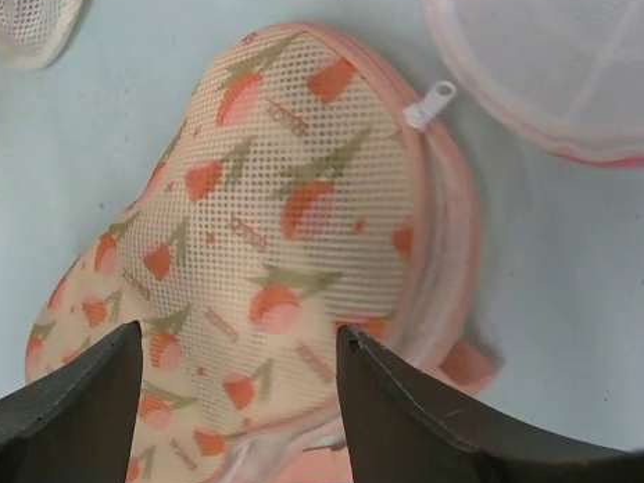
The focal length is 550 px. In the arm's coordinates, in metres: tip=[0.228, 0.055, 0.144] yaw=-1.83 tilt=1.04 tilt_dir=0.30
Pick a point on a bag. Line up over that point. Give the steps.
Bag: at (306, 206)
Where the gripper would land: (378, 303)
Offset right in the image ≈ -0.036 m
Offset up in the image ≈ 0.039 m
Image right, in the arm's axes = (cos(yaw), sin(yaw)) = (cos(-1.83), sin(-1.83)) = (-0.256, -0.967)
Image up, in the arm's axes = (-sin(yaw), cos(yaw)) = (0.967, -0.256)
Move = offset right × image right + offset up × image up = -0.036 × (-0.256, -0.967) + 0.039 × (0.967, -0.256) = (0.047, 0.025) m
New position = tip + move = (0.228, 0.055) + (0.047, 0.025) = (0.275, 0.080) m
Distance to move = √(0.047² + 0.025²) = 0.053 m
Already lined up (within 0.02 m)? 0.053 ≥ 0.02, so no
